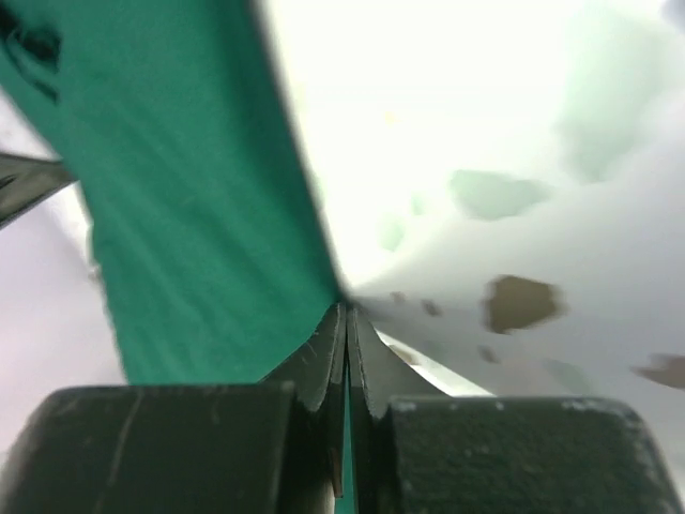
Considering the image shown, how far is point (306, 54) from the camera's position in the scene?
94mm

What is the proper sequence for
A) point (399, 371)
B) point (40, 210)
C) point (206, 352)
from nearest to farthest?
point (399, 371)
point (206, 352)
point (40, 210)

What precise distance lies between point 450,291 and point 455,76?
0.055 metres

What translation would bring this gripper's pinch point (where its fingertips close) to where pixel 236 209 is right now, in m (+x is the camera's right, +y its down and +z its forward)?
(-0.041, -0.038, 0.006)

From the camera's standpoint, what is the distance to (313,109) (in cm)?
10.3

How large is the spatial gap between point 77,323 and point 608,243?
0.914 meters

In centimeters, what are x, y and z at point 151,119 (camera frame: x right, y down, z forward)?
(-7.6, -5.5, 15.8)

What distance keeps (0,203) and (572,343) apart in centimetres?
38.2

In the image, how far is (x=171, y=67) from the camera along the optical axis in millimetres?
129

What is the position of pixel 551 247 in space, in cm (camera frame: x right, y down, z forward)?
(3.9, -0.3, 8.2)

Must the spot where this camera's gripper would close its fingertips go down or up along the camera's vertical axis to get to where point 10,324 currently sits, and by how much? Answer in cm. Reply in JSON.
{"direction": "down", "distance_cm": 8.4}

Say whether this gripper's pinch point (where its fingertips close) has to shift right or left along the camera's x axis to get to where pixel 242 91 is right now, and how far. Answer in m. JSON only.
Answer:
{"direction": "left", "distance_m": 0.028}

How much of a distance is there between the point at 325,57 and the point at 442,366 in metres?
0.096

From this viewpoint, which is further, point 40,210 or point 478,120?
point 40,210

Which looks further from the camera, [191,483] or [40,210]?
[40,210]

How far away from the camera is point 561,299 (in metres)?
0.088

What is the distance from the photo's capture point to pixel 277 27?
0.312 feet

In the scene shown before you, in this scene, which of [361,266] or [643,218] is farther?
[361,266]

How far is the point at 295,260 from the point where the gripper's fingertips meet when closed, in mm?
26

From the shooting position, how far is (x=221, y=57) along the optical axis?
0.364 ft

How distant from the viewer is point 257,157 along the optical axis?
128 millimetres

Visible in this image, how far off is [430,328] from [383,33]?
8.1cm

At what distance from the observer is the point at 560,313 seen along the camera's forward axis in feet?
0.297

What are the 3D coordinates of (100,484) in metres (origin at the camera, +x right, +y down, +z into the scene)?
(-0.018, 0.016, 0.030)

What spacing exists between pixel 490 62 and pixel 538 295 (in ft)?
0.162

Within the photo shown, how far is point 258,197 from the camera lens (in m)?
0.140

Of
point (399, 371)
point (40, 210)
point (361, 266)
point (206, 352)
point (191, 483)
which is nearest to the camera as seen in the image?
point (191, 483)
